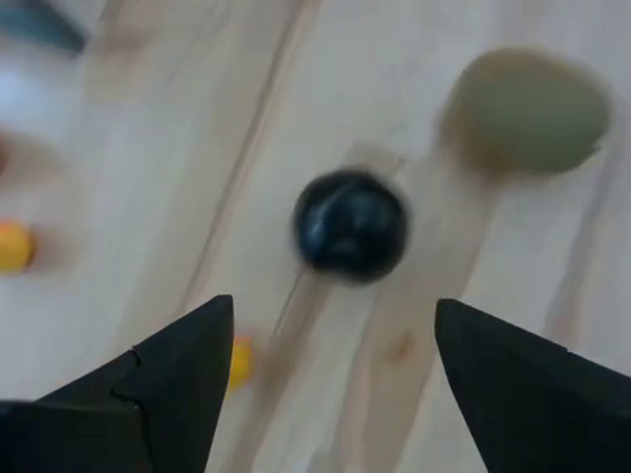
Distance of the near-black ball at (352, 224) from the lens in millimeters? Roughly is fine. Don't use digits.
=> one hundred ninety-three millimetres
Distance of the brown-green oval fruit at (530, 111) from the lens in millimeters? Roughly is fine. Don't use digits.
=> one hundred ninety-one millimetres
Distance of the spot at pixel (458, 263) from the lens in millimeters? Roughly is fine. Don't use digits.
=> two hundred thirty-three millimetres
